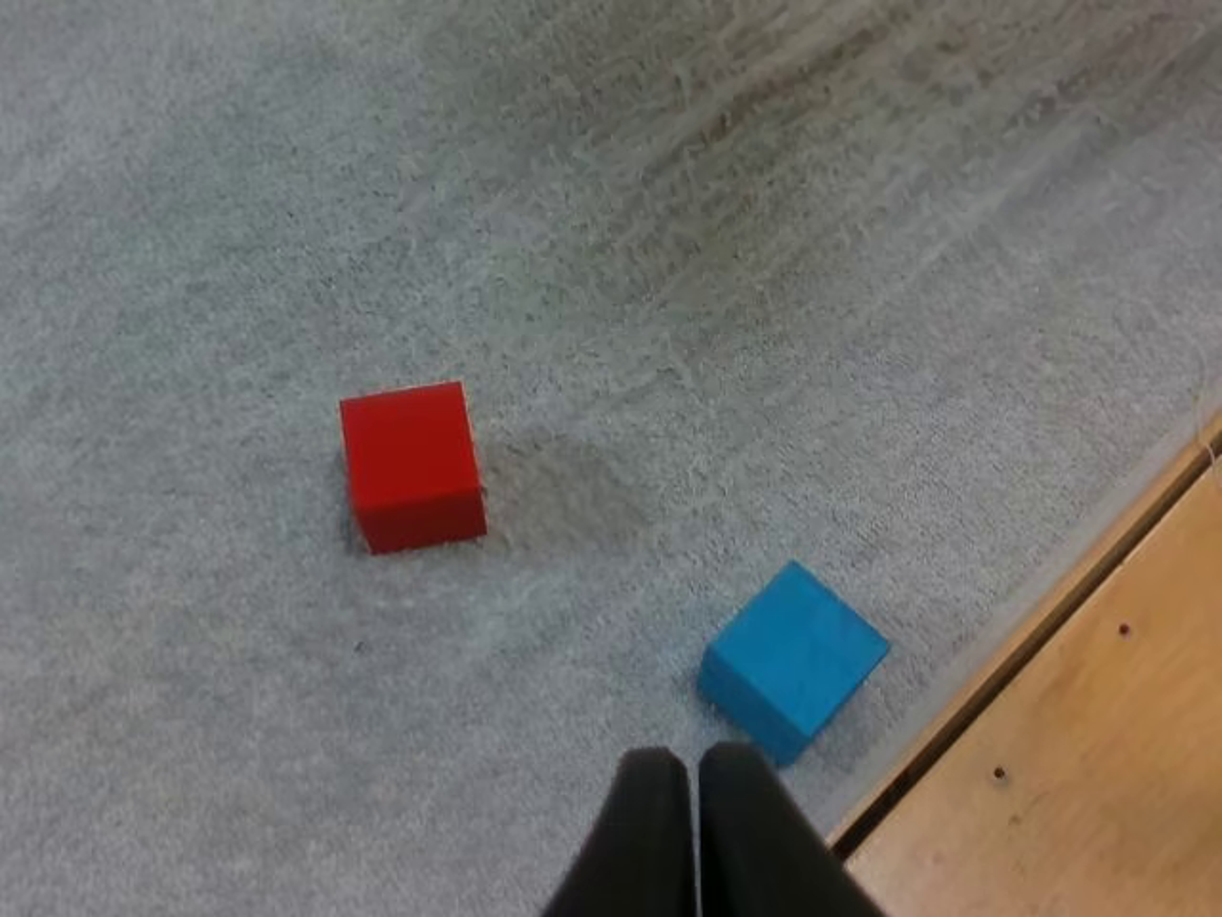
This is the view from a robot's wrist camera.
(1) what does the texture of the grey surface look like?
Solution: it looks fuzzy and speckled, a bit like felt or carpet.
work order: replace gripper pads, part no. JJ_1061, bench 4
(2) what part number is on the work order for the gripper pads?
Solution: the part number is JJ_1061.
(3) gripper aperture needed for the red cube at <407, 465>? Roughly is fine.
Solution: 0.04 m
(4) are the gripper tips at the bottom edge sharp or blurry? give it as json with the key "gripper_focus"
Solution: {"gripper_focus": "blurry"}
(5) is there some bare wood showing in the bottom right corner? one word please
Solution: yes
